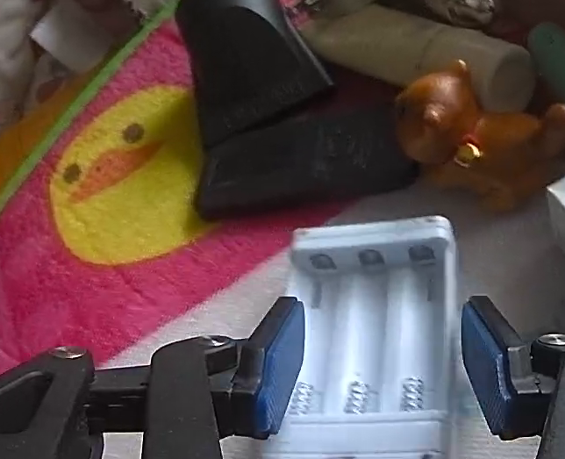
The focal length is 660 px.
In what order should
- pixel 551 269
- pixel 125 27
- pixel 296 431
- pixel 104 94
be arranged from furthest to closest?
pixel 125 27
pixel 104 94
pixel 551 269
pixel 296 431

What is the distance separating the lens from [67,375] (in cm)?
9.2

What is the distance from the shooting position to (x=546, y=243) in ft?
0.602

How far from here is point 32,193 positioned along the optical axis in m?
0.302

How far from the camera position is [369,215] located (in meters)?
0.218

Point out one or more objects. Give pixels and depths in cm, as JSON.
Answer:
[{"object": "brown bear figurine", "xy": [481, 135], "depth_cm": 18.7}, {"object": "white battery charger", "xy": [375, 337], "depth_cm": 15.8}]

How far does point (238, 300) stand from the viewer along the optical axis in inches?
8.40

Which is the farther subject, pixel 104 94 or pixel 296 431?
pixel 104 94

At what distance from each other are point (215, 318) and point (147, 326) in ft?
0.084

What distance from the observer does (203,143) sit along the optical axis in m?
0.264

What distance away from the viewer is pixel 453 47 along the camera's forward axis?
212mm

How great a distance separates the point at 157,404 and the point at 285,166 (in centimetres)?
15.8

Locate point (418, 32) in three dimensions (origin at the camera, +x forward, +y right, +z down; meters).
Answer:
(0.233, 0.050, -0.073)

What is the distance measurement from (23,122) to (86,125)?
0.262ft

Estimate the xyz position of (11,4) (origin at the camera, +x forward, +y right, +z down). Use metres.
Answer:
(0.398, -0.187, -0.144)

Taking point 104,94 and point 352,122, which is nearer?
point 352,122

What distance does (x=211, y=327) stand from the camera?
0.688 feet

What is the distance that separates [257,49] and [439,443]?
18.1cm
